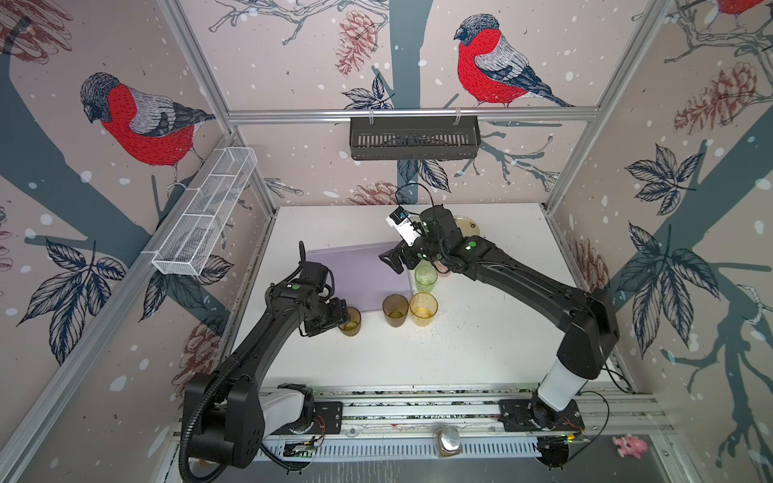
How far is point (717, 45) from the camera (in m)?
0.60
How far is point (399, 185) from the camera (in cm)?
120.1
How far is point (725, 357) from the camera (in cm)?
59.3
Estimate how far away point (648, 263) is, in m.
0.77
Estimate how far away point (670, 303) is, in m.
0.71
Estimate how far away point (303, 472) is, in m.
0.68
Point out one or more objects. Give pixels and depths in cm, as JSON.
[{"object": "amber yellow glass", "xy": [423, 306], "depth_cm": 93.0}, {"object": "pink plush toy", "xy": [629, 445], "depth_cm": 68.3}, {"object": "bright green glass", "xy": [425, 277], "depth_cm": 98.9}, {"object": "horizontal aluminium bar", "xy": [347, 115], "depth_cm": 93.2}, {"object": "silver round object", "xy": [447, 443], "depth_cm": 62.1}, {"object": "black hanging wire basket", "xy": [413, 139], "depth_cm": 105.9}]
